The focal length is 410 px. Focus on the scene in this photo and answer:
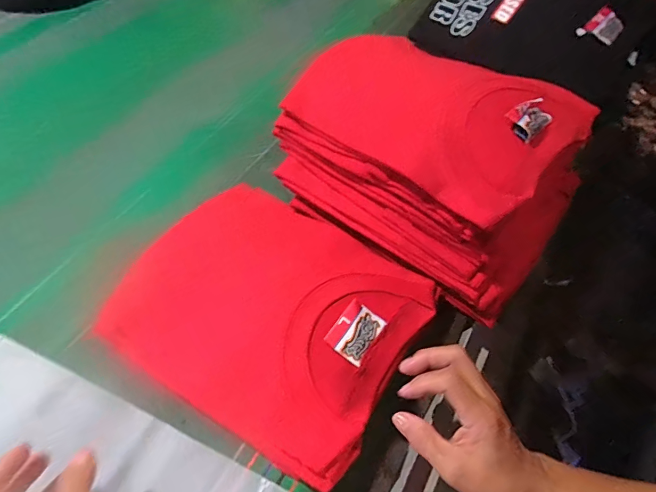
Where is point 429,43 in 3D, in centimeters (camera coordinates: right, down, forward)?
(15.2, -29.8, 58.9)

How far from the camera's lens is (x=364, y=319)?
37.3 cm

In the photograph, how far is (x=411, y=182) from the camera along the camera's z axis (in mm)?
370

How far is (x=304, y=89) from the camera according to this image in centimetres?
46.1

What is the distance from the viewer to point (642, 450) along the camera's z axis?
3.690ft

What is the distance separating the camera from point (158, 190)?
0.590m

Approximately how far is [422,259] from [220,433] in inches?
10.44

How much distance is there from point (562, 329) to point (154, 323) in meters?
1.302

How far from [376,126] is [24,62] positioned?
0.684 m

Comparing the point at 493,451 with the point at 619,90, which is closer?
the point at 493,451

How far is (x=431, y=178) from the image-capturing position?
1.164 ft

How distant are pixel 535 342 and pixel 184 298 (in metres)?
1.365

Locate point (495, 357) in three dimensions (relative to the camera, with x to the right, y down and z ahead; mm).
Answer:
(658, 432, 1534)

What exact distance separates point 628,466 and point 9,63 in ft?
5.925

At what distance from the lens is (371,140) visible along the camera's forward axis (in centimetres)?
40.5

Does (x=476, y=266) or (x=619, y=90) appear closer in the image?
(x=476, y=266)

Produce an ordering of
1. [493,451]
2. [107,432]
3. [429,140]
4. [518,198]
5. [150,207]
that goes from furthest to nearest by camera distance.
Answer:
[150,207], [107,432], [429,140], [518,198], [493,451]

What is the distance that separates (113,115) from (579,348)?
1.416m

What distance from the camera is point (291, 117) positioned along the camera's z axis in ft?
1.508

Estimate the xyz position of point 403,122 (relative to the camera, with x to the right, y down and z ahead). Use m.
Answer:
(0.077, -0.123, 0.400)

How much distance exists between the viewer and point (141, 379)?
0.424 m

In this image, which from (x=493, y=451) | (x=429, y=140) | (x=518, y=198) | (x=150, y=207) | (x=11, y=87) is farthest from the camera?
(x=11, y=87)

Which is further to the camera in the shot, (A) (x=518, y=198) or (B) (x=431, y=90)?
(B) (x=431, y=90)
